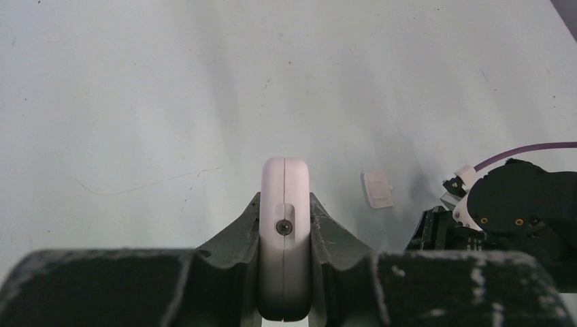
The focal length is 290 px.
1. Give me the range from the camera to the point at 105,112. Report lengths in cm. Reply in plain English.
As far as I can tell, the point at 105,112 is 37.1 cm from the camera.
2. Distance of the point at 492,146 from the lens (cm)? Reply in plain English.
The z-distance from the camera to the point at 492,146 is 45.3 cm.
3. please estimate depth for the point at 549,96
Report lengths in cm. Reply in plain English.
Along the camera's viewing axis, the point at 549,96 is 50.8 cm out.
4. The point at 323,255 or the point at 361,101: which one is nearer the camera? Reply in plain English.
Checking the point at 323,255 against the point at 361,101, the one with less depth is the point at 323,255.
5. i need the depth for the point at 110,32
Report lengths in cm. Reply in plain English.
The point at 110,32 is at a depth of 41.0 cm.
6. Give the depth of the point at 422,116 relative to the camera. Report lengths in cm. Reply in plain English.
The range from the camera to the point at 422,116 is 45.0 cm.
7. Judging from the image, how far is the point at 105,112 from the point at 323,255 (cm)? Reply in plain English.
As the crow flies, the point at 105,112 to the point at 323,255 is 39.4 cm.
